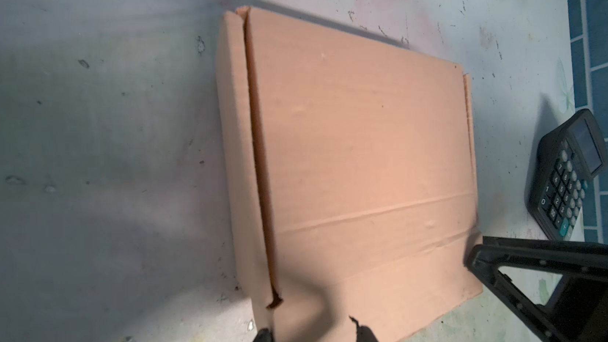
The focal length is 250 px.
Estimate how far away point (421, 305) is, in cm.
13.5
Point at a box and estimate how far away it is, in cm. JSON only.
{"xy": [346, 113], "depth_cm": 11.3}
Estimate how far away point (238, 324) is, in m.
0.128
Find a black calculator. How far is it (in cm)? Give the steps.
Location: (573, 158)
Opposite edges: (538, 223), (592, 114)
Span in the image = sqrt((592 - 538)**2 + (223 - 114)**2) = 122 px
Physical span ~ 15.3 cm
Depth = focal length * physical span / span in the image = 250 * 15.3 / 122 = 31.4 cm
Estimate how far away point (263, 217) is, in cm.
9.2
